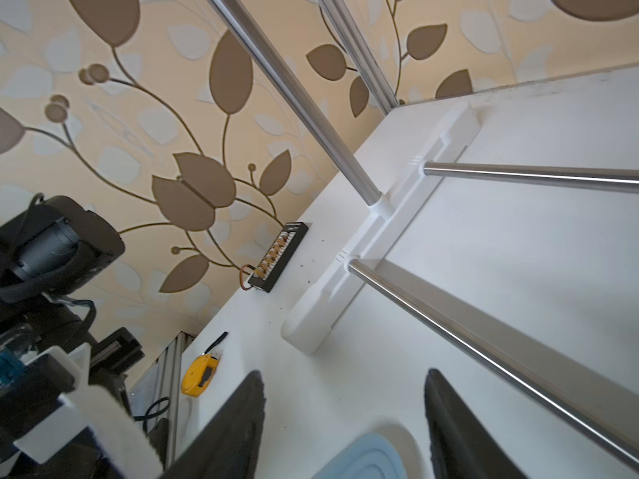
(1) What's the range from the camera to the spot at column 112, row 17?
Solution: 473 millimetres
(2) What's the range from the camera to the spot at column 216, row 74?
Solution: 543 millimetres
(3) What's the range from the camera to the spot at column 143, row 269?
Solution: 605 millimetres
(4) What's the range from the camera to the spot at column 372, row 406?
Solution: 247 millimetres
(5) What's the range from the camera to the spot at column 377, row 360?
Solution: 270 millimetres
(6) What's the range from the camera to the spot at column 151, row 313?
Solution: 638 millimetres
